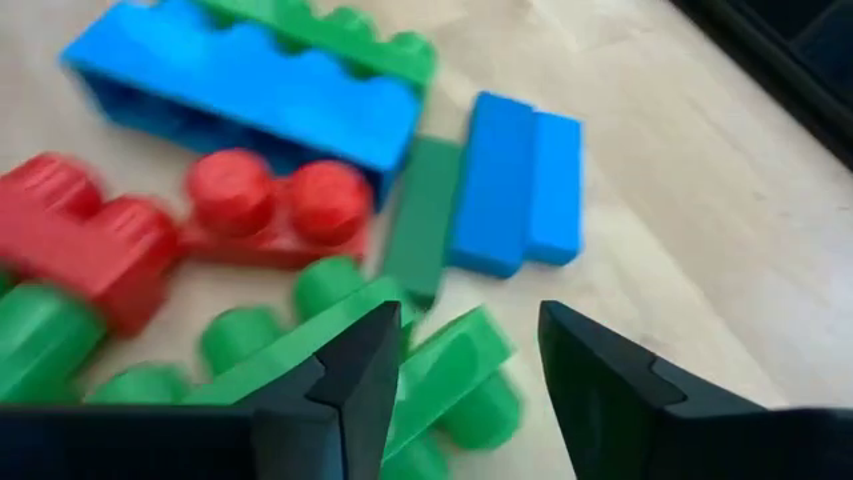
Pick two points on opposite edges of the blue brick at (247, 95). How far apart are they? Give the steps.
True size: about 12.7 cm
Edge pixels: (80, 36), (405, 151)
Size in the image = sqrt((405 - 80)^2 + (151 - 36)^2) = 345 px
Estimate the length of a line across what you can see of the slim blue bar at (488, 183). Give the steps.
True size: about 2.9 cm
Edge pixels: (465, 180), (529, 190)
Size in the image = sqrt((529 - 465)^2 + (190 - 180)^2) = 65 px
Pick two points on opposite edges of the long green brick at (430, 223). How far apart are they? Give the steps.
True size: about 2.2 cm
Edge pixels: (396, 215), (449, 228)
Size in the image = sqrt((449 - 396)^2 + (228 - 215)^2) = 55 px
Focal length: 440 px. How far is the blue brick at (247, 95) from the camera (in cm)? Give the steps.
Distance from the camera = focal length * true size / size in the image = 440 * 12.7 / 345 = 16.2 cm
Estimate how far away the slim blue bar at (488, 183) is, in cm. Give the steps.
Distance from the camera = focal length * true size / size in the image = 440 * 2.9 / 65 = 19.6 cm
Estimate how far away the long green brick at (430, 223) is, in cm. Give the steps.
Distance from the camera = focal length * true size / size in the image = 440 * 2.2 / 55 = 17.6 cm
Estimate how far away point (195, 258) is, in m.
0.157
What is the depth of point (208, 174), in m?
0.138
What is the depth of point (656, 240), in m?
0.207
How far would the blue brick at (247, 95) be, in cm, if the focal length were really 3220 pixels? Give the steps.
Distance from the camera = focal length * true size / size in the image = 3220 * 12.7 / 345 = 118.5 cm
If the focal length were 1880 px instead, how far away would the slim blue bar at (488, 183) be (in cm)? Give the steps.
Distance from the camera = focal length * true size / size in the image = 1880 * 2.9 / 65 = 83.9 cm
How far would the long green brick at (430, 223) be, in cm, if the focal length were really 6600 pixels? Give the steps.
Distance from the camera = focal length * true size / size in the image = 6600 * 2.2 / 55 = 264.0 cm
